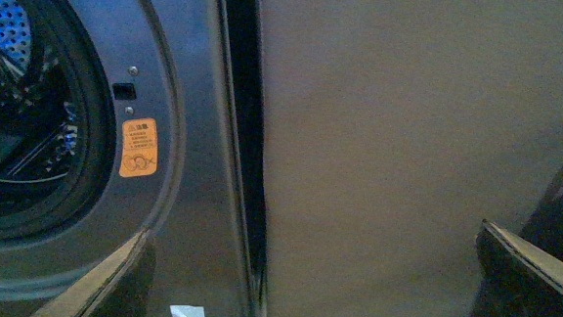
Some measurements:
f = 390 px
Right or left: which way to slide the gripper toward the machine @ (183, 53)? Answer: left
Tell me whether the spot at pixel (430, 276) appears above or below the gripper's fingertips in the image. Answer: below
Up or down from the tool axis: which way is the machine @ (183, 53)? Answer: down
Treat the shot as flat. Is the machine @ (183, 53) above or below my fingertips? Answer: above
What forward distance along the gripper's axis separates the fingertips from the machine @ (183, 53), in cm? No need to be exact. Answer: approximately 23 cm
